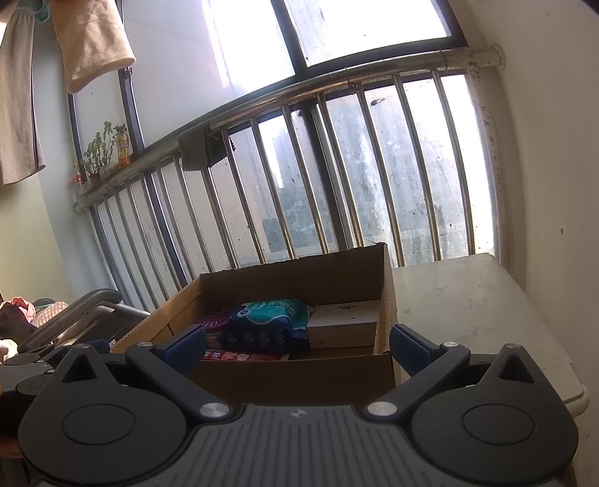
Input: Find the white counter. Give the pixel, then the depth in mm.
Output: (473, 302), 354 mm
